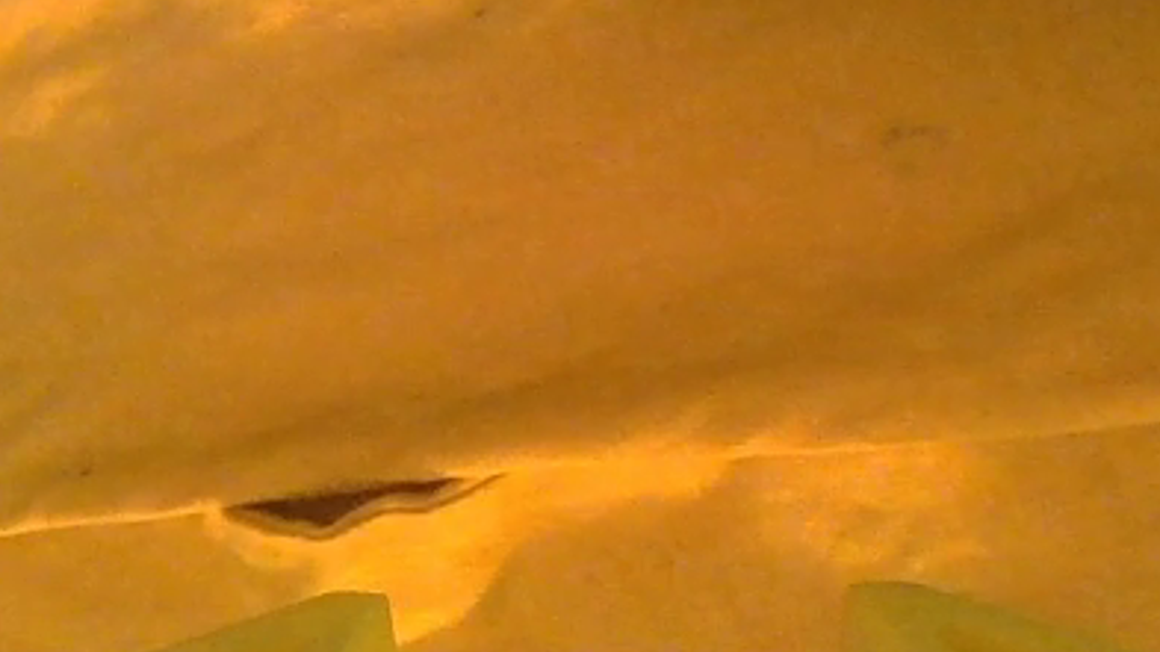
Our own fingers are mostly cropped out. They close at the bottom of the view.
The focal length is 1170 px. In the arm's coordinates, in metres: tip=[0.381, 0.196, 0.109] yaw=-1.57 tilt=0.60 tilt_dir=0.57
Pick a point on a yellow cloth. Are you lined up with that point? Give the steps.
Yellow cloth: at (925, 119)
Where the gripper would land if lowered straight down: (822, 454)
Error right in the picture ≈ 0.017 m
Error up in the picture ≈ 0.050 m
Picture right, in the arm's axes = (cos(yaw), sin(yaw)) = (cos(-1.57), sin(-1.57)) = (0.001, -1.000)
Picture up, in the arm's axes = (-sin(yaw), cos(yaw)) = (1.000, 0.001)
Move = error right · picture right + error up · picture up = 0.017 · (0.001, -1.000) + 0.050 · (1.000, 0.001) = (0.050, -0.017) m
Target = tip + move = (0.381, 0.196) + (0.050, -0.017) = (0.431, 0.179) m
Distance to move = √(0.050² + (-0.017)²) = 0.053 m
Lined up (within 0.02 m)? 0.053 ≥ 0.02, so no
